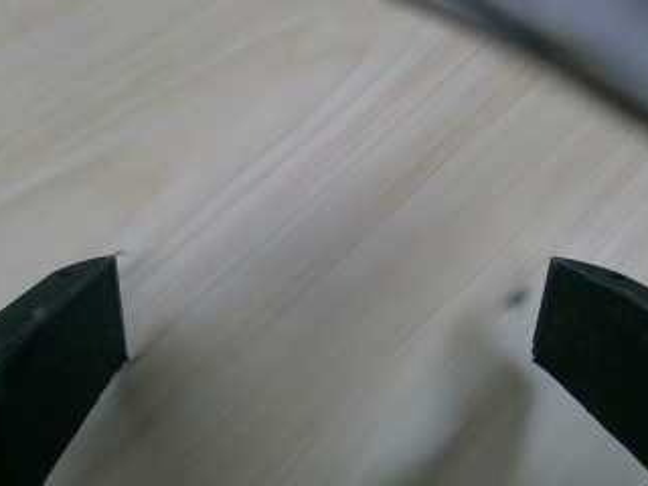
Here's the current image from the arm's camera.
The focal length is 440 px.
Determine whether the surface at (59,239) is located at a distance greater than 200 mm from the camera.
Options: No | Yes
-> No
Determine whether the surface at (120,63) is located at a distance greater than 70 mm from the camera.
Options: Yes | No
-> Yes
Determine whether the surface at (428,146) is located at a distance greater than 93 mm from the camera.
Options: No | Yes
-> Yes
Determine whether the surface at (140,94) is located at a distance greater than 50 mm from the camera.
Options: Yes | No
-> Yes
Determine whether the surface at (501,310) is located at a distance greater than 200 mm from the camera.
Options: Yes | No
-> No
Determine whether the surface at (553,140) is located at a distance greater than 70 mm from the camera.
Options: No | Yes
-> Yes
